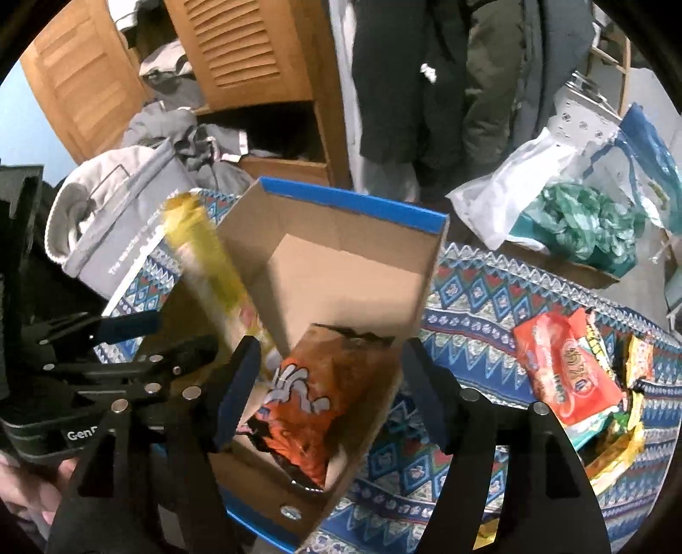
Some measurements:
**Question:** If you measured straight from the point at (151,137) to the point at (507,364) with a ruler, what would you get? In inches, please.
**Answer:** approximately 36.7 inches

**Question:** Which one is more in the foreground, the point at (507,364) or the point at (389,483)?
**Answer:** the point at (389,483)

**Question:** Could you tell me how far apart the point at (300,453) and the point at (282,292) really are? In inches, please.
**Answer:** approximately 8.3 inches

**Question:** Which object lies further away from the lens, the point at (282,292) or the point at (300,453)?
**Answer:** the point at (282,292)

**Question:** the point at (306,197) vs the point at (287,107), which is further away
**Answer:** the point at (287,107)

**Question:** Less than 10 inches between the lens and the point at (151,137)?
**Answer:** no

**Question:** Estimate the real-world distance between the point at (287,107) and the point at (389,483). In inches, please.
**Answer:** approximately 42.9 inches

